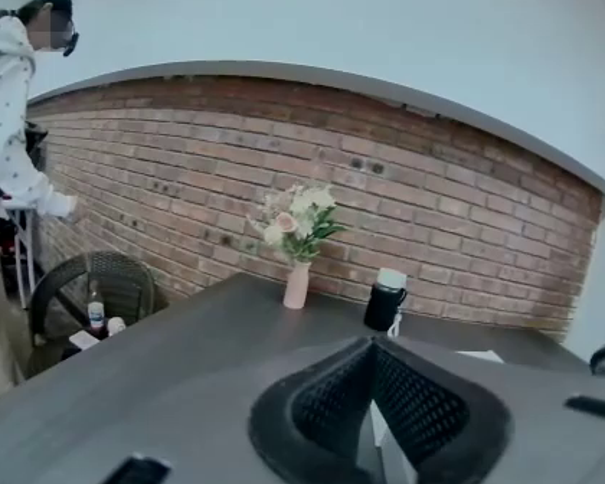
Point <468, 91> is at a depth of 41 cm.
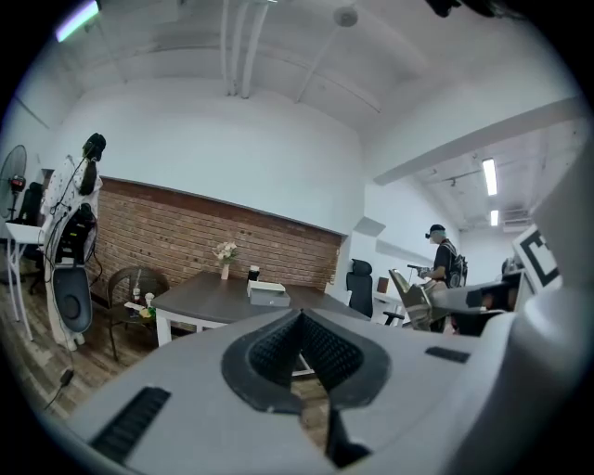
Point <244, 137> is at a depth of 122 cm.
